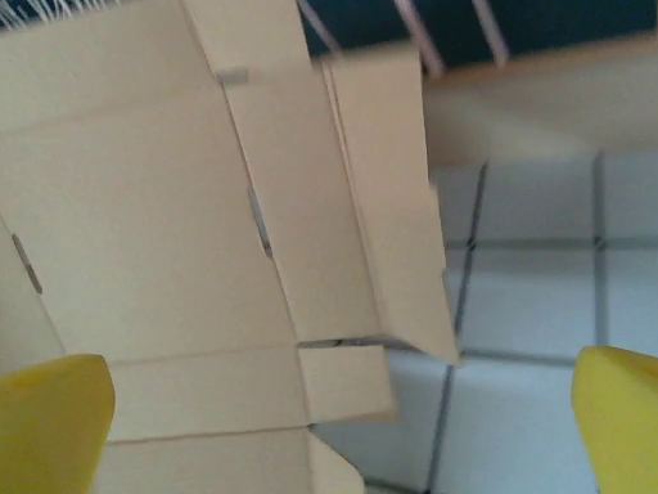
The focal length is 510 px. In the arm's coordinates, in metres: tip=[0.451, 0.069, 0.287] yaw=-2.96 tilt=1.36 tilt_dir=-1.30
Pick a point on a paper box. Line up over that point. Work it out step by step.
Paper box: pixel (129, 128)
Spot straight below the gripper: below the picture
Offset right in the picture ≈ -0.116 m
Offset up in the picture ≈ 0.169 m
Picture right, in the arm's axes = (cos(yaw), sin(yaw)) = (cos(-2.96), sin(-2.96)) = (-0.984, -0.181)
Picture up, in the arm's axes = (-sin(yaw), cos(yaw)) = (0.181, -0.984)
Move = offset right * picture right + offset up * picture up = -0.116 * (-0.984, -0.181) + 0.169 * (0.181, -0.984) = (0.145, -0.145) m
New position = tip + move = (0.451, 0.069) + (0.145, -0.145) = (0.596, -0.076) m
Distance to move = sqrt(0.145^2 + (-0.145)^2) = 0.205 m
Already lined up (within 0.02 m)? 0.205 >= 0.02, so no
